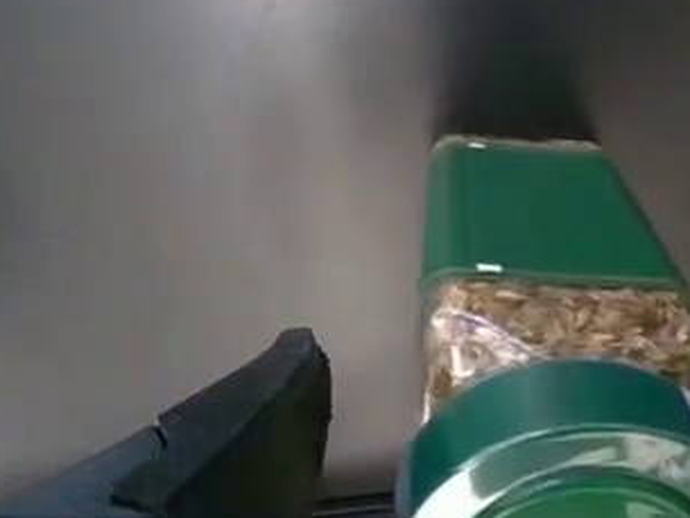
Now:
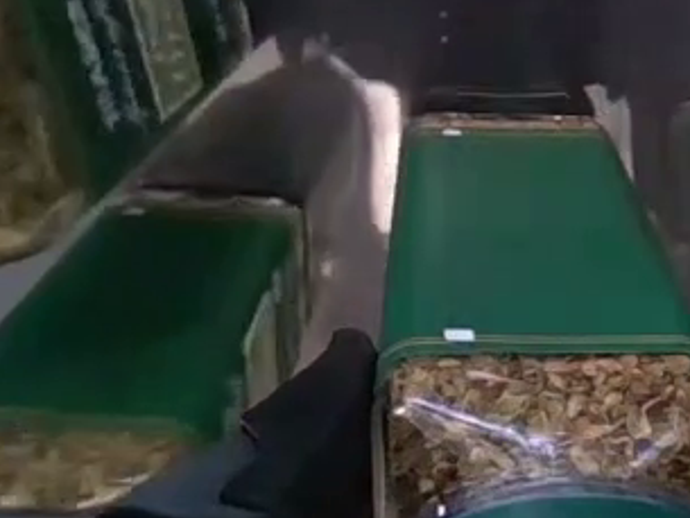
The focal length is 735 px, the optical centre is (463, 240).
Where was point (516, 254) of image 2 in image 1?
moved
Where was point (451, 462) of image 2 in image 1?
moved
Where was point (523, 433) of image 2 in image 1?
moved
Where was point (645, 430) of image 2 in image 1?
moved
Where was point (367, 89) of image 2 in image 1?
out of view
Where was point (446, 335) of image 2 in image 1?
moved
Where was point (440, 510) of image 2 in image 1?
moved
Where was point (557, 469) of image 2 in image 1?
moved
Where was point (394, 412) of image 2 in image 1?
on the gripper
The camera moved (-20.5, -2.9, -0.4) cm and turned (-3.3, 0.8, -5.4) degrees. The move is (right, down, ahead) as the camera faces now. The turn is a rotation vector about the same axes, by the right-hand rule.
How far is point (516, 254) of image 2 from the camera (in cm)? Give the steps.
Same point in image 1: it moved, so can't triangulate
Estimated depth ≈ 10.0 cm
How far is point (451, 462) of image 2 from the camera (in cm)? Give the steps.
Same point in image 1: it moved, so can't triangulate
Estimated depth ≈ 7.7 cm
